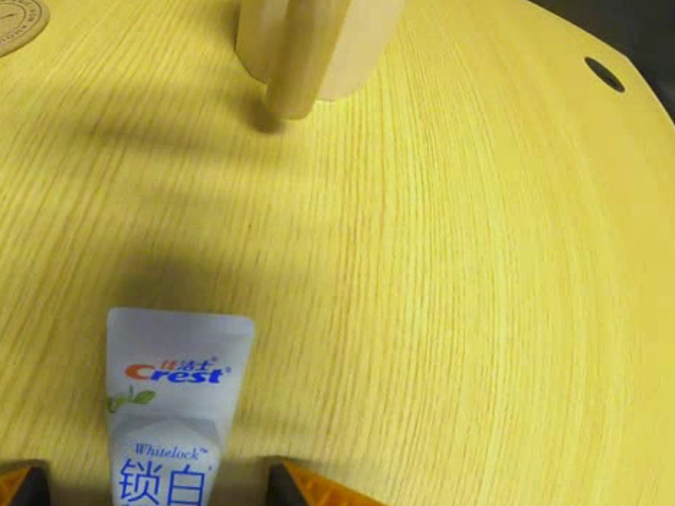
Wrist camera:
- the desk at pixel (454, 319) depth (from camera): 7.6 in.
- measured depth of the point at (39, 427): 4.7 in.
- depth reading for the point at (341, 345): 6.7 in.
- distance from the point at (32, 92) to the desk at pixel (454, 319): 9.2 in.
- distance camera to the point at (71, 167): 6.7 in.
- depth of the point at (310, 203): 7.8 in.
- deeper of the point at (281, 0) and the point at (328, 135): The point at (328, 135).
